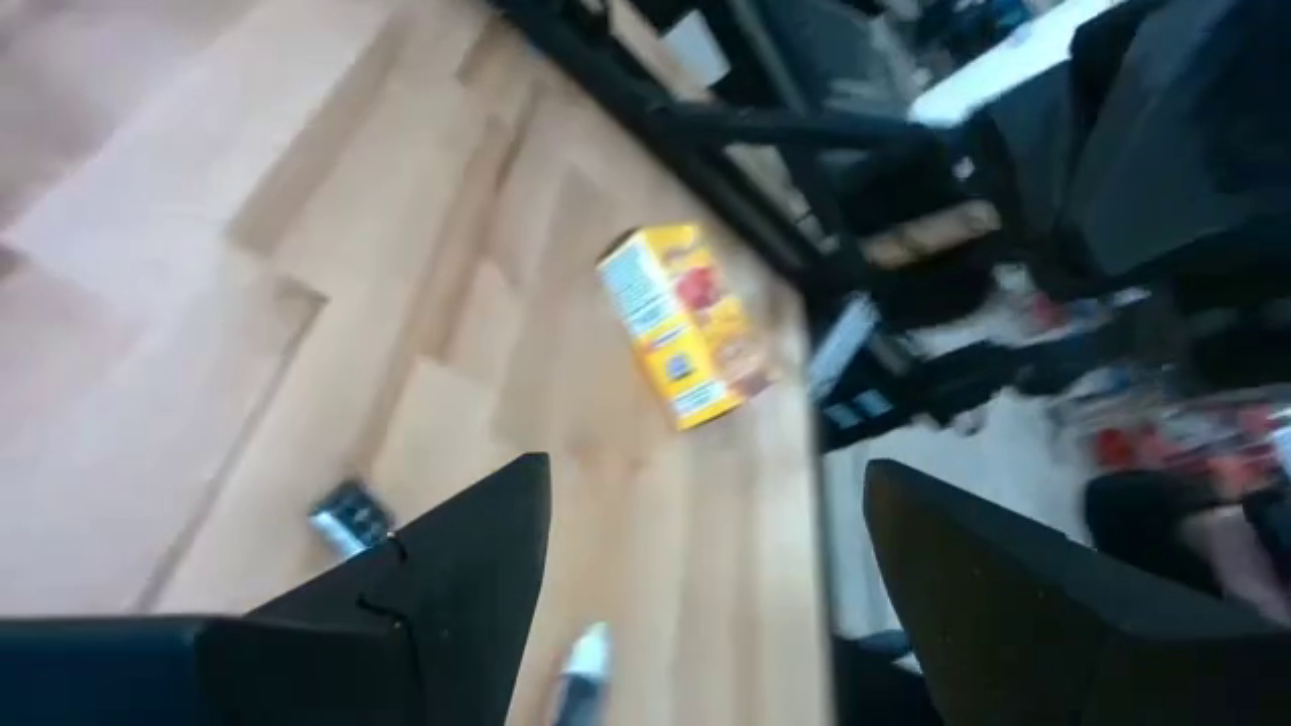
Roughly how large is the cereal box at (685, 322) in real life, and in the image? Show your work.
Actual size: about 11.9 cm
Opposite edges: (635, 233), (733, 407)
Size in pixels = sqrt((733 - 635)^2 + (407 - 233)^2) = 200 px
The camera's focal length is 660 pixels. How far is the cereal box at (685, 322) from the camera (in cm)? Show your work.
Depth = focal length * actual size / size in pixels = 660 * 11.9 / 200 = 39.3 cm
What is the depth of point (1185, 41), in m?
0.126
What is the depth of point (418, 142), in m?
0.339
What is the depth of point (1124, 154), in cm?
11.9
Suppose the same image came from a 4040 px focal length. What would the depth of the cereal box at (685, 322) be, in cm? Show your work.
Depth = focal length * actual size / size in pixels = 4040 * 11.9 / 200 = 240.4 cm
